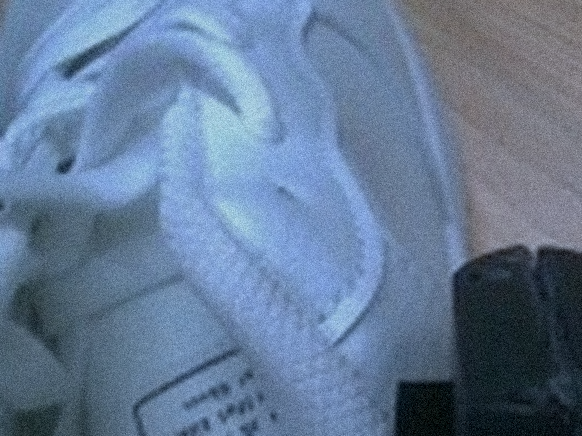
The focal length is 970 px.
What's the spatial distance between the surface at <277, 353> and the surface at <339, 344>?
0.8 cm
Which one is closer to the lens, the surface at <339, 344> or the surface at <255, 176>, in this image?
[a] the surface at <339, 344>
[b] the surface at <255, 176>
[a] the surface at <339, 344>
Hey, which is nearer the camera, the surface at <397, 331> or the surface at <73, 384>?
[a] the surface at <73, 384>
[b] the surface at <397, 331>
[b] the surface at <397, 331>
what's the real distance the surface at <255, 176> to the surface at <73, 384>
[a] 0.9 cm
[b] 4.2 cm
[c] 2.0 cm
[b] 4.2 cm
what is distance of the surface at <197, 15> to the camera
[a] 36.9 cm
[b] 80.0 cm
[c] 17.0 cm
[c] 17.0 cm
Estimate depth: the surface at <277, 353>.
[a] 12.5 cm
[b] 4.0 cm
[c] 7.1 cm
[a] 12.5 cm
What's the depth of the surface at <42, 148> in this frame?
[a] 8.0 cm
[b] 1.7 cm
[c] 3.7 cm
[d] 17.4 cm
[d] 17.4 cm
